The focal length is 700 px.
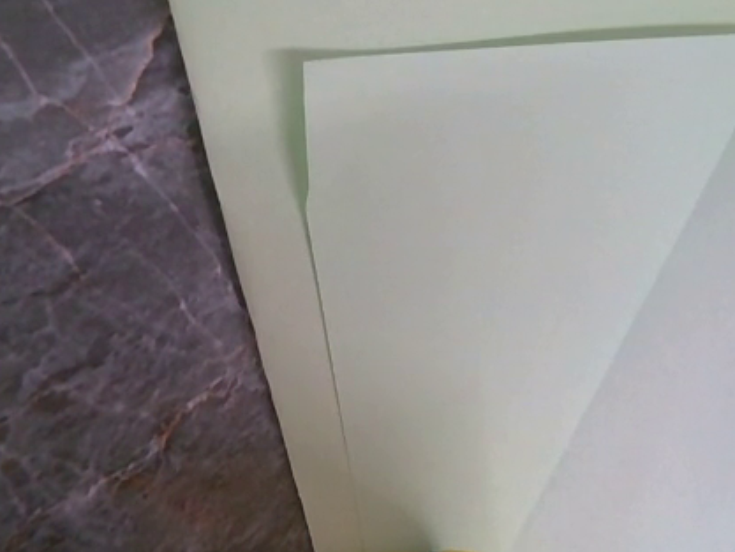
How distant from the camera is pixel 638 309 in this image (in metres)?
0.106

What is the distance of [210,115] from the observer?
0.082m

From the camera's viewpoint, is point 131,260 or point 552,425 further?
point 552,425

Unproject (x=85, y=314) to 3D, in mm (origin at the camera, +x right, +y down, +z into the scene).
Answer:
(-30, 4, 77)

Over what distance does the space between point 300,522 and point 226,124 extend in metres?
0.049

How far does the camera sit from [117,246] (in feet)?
0.257

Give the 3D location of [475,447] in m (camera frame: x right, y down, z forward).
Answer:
(0.015, 0.024, 0.095)

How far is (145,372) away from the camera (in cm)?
7.9

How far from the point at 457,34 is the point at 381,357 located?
4.4cm

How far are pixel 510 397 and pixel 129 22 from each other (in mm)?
67

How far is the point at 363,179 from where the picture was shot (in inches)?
3.50

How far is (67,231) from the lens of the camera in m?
0.076

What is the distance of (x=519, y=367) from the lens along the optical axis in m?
0.098

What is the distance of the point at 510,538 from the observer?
0.097 m

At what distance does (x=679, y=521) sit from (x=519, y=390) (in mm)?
41

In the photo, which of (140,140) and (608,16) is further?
(608,16)

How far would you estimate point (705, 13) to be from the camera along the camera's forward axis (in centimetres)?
11.2

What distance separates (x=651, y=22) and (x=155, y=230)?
0.265 feet

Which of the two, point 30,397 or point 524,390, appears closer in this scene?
point 30,397

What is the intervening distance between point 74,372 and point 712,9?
110 millimetres

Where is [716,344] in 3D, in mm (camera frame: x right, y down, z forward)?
(59, 12, 113)
